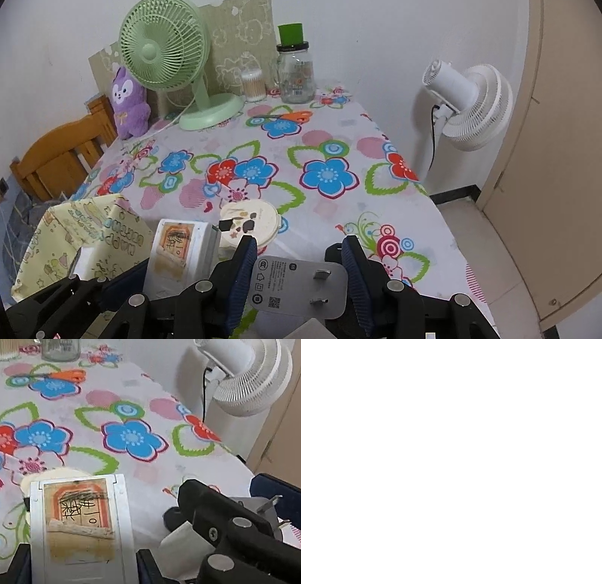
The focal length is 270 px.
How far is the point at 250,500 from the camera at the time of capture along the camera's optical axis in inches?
5.27

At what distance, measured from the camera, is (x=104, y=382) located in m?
0.442

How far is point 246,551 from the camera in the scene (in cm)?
7.6

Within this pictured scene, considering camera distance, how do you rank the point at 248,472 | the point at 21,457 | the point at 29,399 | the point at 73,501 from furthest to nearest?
the point at 29,399
the point at 248,472
the point at 21,457
the point at 73,501

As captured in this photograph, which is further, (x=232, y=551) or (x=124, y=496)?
(x=124, y=496)

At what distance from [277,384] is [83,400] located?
50.4cm

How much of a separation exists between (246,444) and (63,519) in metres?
1.414

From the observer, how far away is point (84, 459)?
0.292 metres

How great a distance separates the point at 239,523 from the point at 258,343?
74.2 centimetres

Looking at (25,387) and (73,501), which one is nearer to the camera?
(73,501)

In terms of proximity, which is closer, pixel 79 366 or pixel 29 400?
pixel 29 400

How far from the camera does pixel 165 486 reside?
287mm

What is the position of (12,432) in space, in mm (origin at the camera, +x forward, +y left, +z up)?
(304, 166, 37)

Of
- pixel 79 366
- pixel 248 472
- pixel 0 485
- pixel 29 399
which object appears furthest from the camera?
pixel 79 366

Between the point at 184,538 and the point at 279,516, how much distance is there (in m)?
0.060

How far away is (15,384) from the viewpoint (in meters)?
0.395

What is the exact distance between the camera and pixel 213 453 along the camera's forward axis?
0.351m

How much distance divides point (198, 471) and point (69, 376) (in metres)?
0.274

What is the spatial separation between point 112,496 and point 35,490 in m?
0.034

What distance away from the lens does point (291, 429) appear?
114.7 cm

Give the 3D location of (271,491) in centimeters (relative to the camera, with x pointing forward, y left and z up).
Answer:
(14.1, -6.8, -1.5)

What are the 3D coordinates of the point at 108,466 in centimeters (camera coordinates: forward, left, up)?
(29.2, 4.6, -0.5)

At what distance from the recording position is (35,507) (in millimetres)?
106
